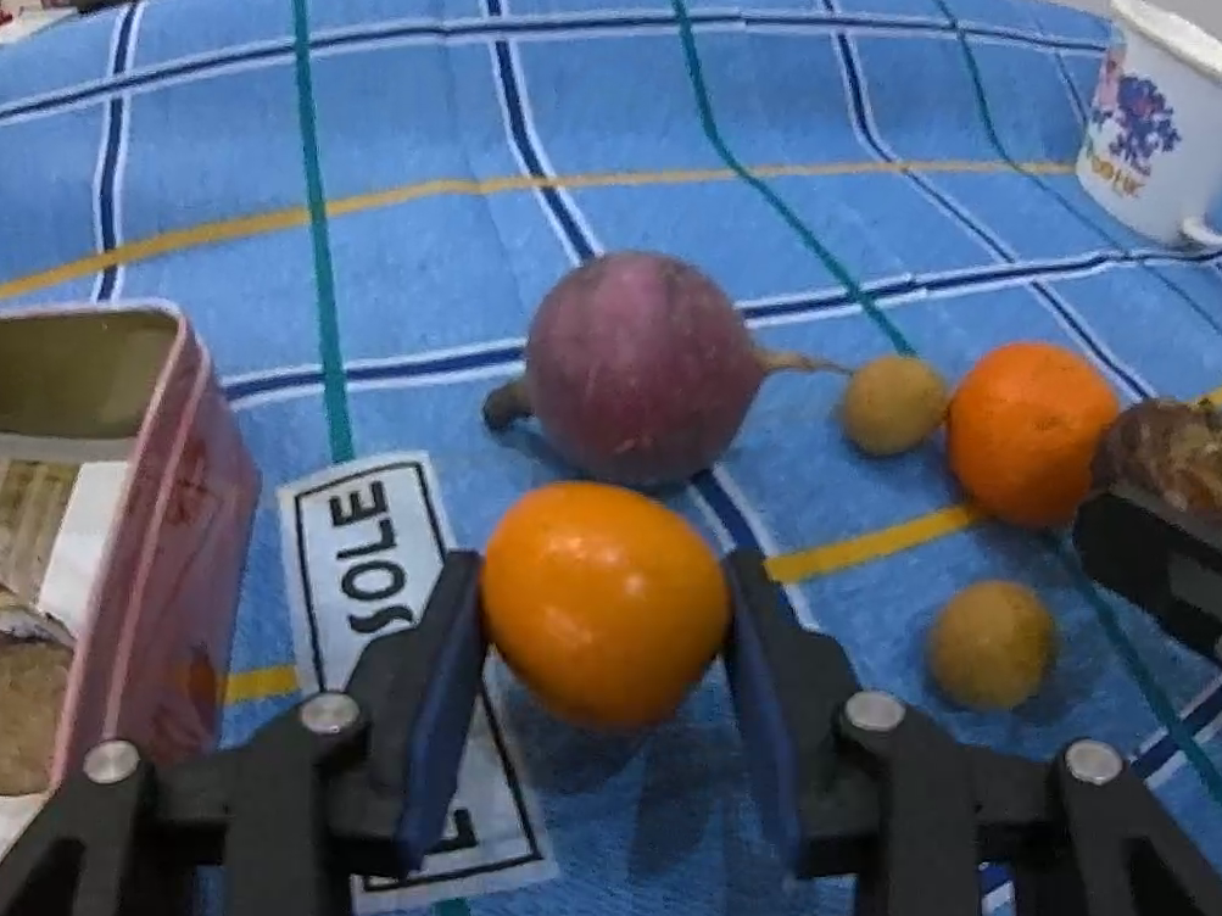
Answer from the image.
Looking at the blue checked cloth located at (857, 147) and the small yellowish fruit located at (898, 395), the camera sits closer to the small yellowish fruit.
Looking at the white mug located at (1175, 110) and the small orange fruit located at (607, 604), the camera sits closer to the small orange fruit.
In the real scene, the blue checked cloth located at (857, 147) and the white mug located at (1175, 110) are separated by 0.154 m, point to point.
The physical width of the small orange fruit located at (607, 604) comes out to 0.037 m.
